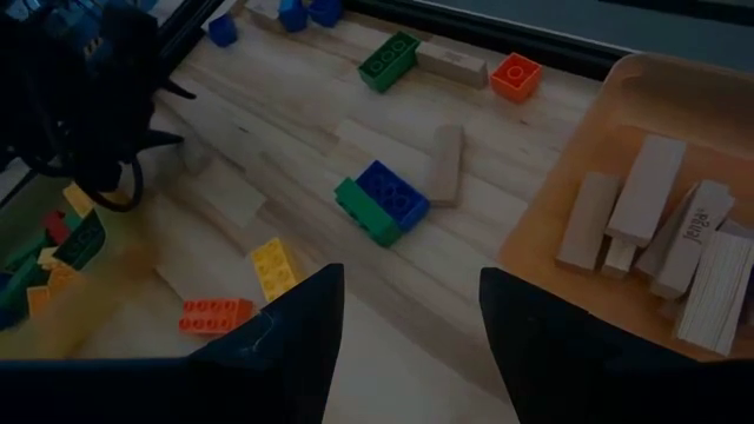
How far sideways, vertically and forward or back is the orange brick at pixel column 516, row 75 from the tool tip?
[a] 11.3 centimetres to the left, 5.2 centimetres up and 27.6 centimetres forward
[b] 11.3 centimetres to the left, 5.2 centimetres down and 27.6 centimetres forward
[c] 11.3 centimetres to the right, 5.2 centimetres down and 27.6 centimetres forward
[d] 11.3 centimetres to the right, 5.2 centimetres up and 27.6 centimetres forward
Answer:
[d]
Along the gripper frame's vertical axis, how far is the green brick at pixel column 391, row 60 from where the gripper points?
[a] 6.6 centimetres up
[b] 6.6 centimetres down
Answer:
[a]
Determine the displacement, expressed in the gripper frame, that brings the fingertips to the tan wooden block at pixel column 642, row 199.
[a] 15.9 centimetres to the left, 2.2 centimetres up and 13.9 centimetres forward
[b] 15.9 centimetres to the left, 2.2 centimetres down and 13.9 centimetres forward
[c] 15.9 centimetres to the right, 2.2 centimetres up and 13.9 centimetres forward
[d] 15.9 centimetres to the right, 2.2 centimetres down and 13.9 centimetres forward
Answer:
[d]
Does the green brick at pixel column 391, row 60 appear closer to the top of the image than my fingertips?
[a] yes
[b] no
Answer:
[a]
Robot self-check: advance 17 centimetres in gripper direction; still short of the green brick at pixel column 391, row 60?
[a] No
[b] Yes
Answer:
[b]
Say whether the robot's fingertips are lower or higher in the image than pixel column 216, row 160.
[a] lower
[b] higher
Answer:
[a]
